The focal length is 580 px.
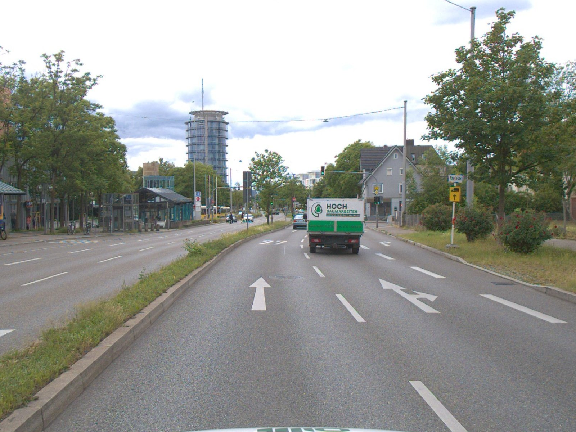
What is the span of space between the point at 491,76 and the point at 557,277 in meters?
12.4

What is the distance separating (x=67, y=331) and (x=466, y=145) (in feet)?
68.0

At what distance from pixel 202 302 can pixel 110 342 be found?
154 inches

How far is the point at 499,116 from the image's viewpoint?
70.5 feet

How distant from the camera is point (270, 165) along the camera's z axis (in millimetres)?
56903

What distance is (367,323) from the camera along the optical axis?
330 inches

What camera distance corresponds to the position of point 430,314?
30.2 ft

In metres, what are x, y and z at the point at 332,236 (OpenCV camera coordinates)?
(1.76, 0.80, 23.39)

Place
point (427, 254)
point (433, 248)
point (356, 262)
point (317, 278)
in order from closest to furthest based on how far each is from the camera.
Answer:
point (317, 278)
point (356, 262)
point (427, 254)
point (433, 248)

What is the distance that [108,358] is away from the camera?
5.81m

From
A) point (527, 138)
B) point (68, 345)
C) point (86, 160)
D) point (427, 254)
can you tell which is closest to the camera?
point (68, 345)

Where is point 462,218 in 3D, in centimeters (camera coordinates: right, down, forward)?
(830, 12, 2789)

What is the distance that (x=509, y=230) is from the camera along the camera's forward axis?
2035 cm

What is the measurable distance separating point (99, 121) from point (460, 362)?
5252 cm

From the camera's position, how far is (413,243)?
30.5 meters

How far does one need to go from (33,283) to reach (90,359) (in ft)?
30.5

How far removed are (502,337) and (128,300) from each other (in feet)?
17.0

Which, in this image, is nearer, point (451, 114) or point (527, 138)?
point (527, 138)

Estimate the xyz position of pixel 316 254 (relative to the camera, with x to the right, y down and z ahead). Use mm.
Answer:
(1117, 1428, 22651)

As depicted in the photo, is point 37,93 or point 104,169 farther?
point 104,169

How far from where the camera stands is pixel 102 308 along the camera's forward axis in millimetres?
7663

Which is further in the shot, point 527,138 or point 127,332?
point 527,138

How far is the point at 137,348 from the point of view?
21.9ft
